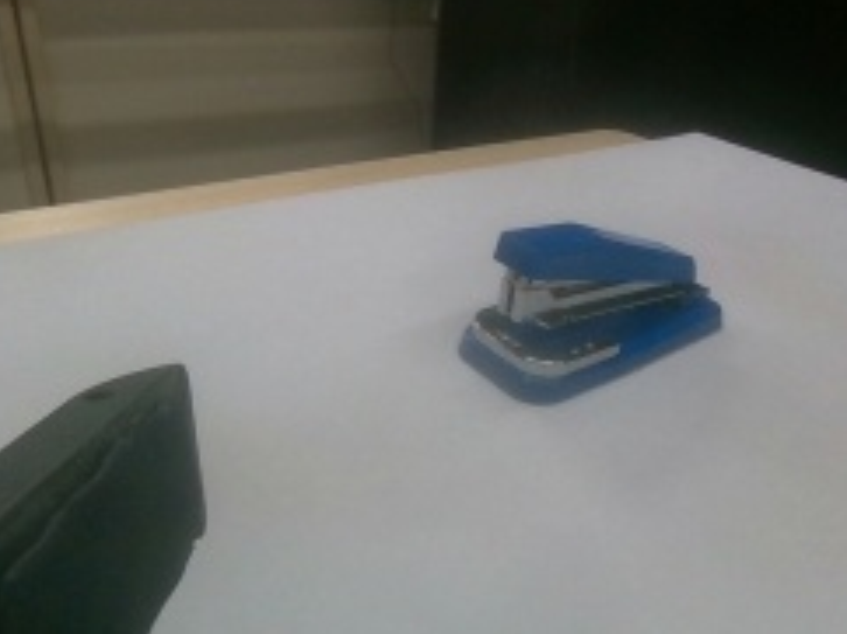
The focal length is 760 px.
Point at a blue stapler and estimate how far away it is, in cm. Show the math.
Pixel: (607, 302)
Endpoints: (544, 226), (612, 376)
Size in pixels = √((612 − 544)² + (376 − 226)²) = 165 px
Actual size ≈ 7.0 cm
Distance from the camera = focal length × actual size / size in pixels = 760 × 7.0 / 165 = 32.2 cm
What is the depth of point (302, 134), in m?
1.715
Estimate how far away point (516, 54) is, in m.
1.348
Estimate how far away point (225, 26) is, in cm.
149.9
